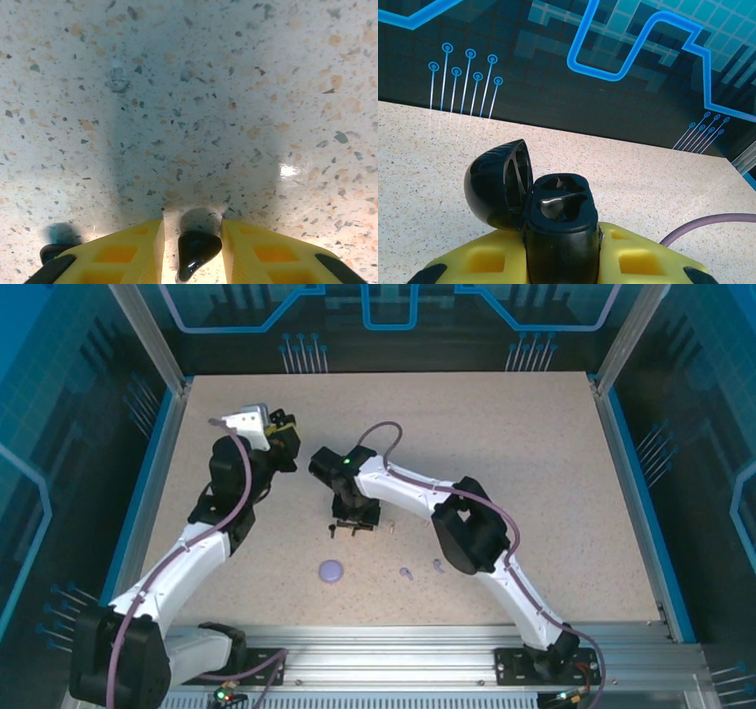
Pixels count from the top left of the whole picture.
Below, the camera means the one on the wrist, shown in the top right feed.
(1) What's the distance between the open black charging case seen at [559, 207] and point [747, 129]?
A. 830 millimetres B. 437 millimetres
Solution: A
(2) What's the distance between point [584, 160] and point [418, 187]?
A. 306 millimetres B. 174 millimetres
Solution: A
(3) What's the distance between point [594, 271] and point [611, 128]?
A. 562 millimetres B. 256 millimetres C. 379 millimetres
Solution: A
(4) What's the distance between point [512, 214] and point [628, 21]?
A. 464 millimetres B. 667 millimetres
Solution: A
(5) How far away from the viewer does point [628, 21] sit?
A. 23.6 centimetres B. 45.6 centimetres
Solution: B
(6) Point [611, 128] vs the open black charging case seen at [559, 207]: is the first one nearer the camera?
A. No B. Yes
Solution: A
